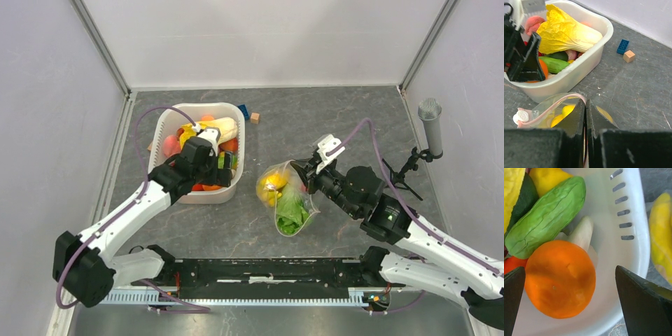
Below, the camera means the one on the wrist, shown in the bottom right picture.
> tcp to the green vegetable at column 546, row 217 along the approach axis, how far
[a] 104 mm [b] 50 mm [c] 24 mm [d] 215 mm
b
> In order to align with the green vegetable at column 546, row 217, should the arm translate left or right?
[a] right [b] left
b
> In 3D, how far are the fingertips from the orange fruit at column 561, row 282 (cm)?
1.5 cm
